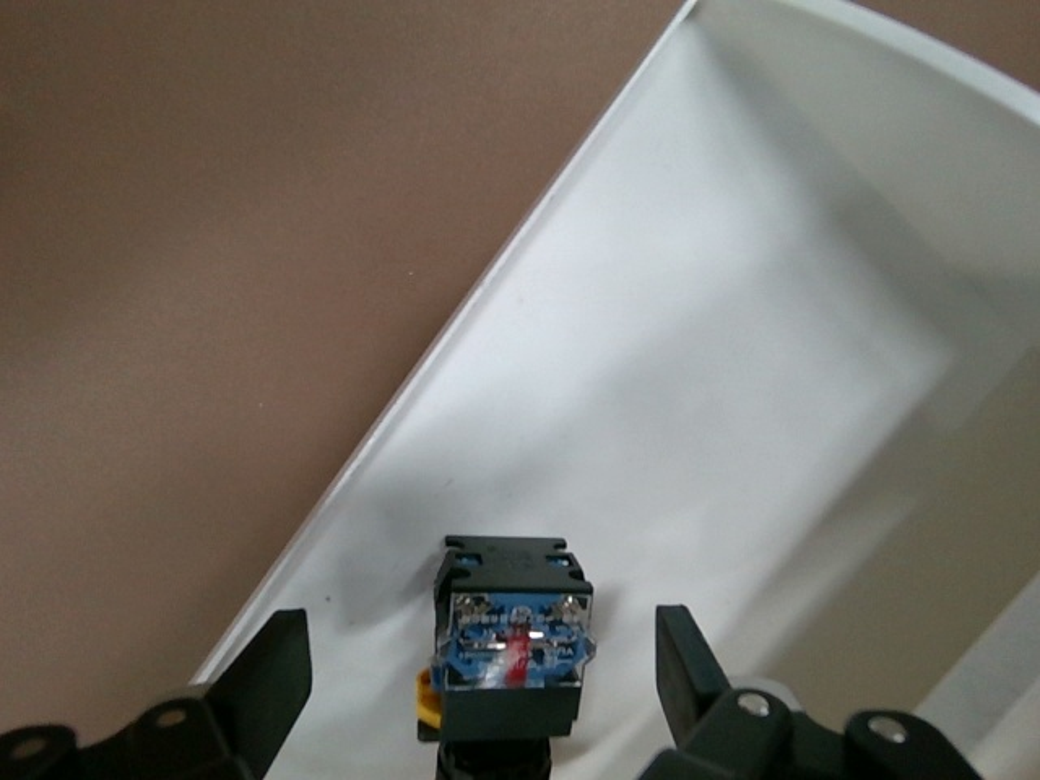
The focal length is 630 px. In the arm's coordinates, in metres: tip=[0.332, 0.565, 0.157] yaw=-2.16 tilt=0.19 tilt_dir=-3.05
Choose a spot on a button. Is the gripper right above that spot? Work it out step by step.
Button: pixel (511, 626)
Spot straight below the gripper: (482, 621)
Gap right in the picture ≈ 0.006 m
Gap up in the picture ≈ 0.010 m
Picture right, in the arm's axes = (cos(yaw), sin(yaw)) = (cos(-2.16), sin(-2.16)) = (-0.556, -0.831)
Picture up, in the arm's axes = (-sin(yaw), cos(yaw)) = (0.831, -0.556)
Move = gap right × picture right + gap up × picture up = 0.006 × (-0.556, -0.831) + 0.010 × (0.831, -0.556) = (0.005, -0.011) m
Goal = tip + move = (0.332, 0.565) + (0.005, -0.011) = (0.337, 0.554) m
Distance to move = √(0.005² + (-0.011)²) = 0.012 m
Lined up (within 0.02 m)? 0.012 < 0.02, so yes
